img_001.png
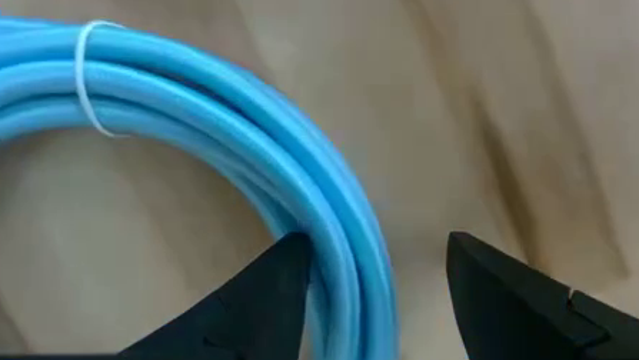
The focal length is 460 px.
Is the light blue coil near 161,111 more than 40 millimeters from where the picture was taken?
yes
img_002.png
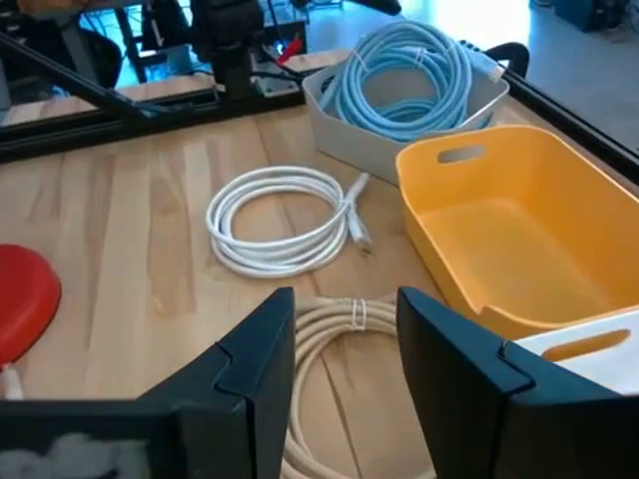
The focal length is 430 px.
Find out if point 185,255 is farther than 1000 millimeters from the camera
no
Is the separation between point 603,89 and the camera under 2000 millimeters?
no
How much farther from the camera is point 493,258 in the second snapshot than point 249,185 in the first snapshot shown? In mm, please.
269 millimeters
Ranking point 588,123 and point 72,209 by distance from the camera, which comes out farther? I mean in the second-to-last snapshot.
point 72,209
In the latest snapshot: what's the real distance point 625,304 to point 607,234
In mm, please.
53 millimeters
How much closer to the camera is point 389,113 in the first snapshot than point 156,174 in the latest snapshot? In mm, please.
412 millimeters
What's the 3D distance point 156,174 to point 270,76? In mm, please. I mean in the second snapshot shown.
220 millimeters
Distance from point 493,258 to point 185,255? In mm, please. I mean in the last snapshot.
278 millimeters
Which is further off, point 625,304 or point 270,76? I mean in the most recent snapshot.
point 270,76
